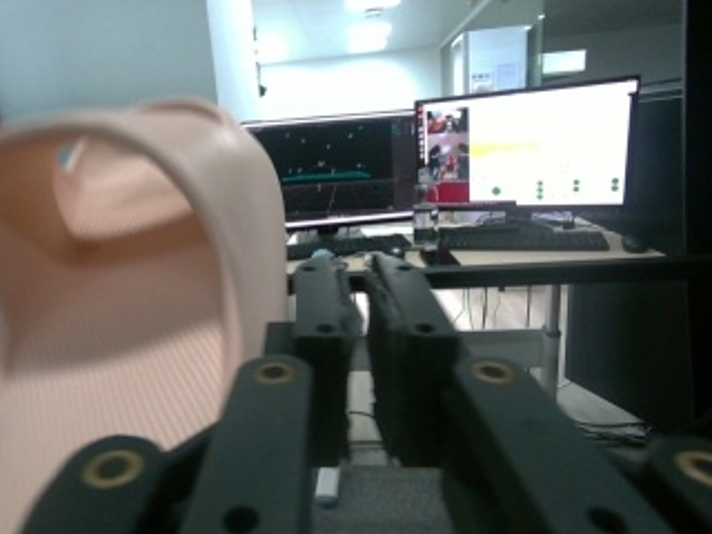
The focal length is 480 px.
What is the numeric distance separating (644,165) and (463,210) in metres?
0.50

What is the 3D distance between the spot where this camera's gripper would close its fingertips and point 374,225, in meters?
1.56

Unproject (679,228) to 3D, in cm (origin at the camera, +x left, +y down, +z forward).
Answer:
(-82.9, -10.0, 132.3)

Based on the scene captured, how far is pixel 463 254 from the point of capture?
1352 mm

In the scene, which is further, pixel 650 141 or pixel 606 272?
pixel 650 141

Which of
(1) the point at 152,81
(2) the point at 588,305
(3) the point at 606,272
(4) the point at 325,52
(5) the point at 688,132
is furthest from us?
(4) the point at 325,52

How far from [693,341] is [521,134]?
70.6 centimetres

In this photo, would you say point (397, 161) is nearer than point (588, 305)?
Yes

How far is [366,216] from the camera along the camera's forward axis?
5.328ft

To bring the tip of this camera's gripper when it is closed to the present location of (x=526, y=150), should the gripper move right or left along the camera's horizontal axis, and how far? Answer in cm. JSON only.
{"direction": "right", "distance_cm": 50.9}

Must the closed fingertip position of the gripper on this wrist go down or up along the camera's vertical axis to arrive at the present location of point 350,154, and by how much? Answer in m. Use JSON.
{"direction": "up", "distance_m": 0.372}

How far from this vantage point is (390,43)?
4438 millimetres

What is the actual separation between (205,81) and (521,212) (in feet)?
3.52

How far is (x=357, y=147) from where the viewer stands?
1.57m

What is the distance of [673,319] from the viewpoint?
1418 millimetres

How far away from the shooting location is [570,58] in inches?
179.67

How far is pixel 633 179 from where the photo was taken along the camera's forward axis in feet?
4.69

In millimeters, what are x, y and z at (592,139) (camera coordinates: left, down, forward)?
(-667, -363, 1433)

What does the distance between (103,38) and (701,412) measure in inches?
76.27

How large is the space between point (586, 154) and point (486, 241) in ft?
1.24

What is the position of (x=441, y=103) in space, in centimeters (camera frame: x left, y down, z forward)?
(-26.5, -51.5, 155.2)

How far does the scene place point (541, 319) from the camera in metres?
1.85

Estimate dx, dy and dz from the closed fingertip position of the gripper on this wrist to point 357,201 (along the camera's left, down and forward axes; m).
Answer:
(-0.002, -0.225, 1.494)

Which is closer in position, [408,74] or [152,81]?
[152,81]

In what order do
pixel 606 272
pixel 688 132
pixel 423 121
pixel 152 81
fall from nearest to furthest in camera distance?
1. pixel 606 272
2. pixel 688 132
3. pixel 152 81
4. pixel 423 121

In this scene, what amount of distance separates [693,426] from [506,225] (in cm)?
73.7

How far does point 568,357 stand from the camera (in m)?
1.86
